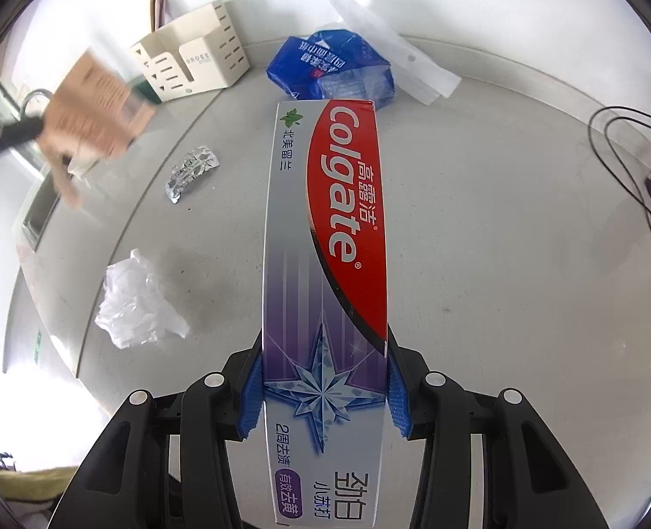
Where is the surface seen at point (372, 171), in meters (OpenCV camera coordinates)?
(0.019, -0.039, 0.105)

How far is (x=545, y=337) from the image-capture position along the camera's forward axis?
15.7 centimetres

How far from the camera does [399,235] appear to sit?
0.213 metres

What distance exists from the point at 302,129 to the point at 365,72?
206 mm

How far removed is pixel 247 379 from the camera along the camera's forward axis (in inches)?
3.26

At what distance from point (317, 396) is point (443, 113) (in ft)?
1.059

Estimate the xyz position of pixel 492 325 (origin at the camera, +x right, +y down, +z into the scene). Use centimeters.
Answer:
(12.8, 4.7, 17.2)

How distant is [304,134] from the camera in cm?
10.6

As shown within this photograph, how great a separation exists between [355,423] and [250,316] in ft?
0.470

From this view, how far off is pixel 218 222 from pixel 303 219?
0.183 m

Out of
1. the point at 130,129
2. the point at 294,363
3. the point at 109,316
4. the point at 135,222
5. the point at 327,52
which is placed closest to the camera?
the point at 294,363

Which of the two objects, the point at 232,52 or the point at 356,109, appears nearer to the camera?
the point at 356,109

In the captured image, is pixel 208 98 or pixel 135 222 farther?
pixel 208 98

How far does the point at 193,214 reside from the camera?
26.4 cm

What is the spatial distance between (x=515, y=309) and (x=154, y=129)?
59.0 centimetres

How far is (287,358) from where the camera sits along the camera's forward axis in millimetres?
93

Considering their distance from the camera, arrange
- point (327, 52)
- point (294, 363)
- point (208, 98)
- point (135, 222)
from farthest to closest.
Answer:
1. point (208, 98)
2. point (135, 222)
3. point (327, 52)
4. point (294, 363)

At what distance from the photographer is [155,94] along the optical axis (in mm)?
393

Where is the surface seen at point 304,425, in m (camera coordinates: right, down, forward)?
(-0.008, 0.062, 0.088)

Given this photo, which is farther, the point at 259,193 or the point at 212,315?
the point at 259,193

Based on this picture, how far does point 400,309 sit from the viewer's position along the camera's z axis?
0.628ft

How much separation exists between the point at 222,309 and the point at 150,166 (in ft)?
0.932

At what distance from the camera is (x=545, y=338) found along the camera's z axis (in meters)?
0.157
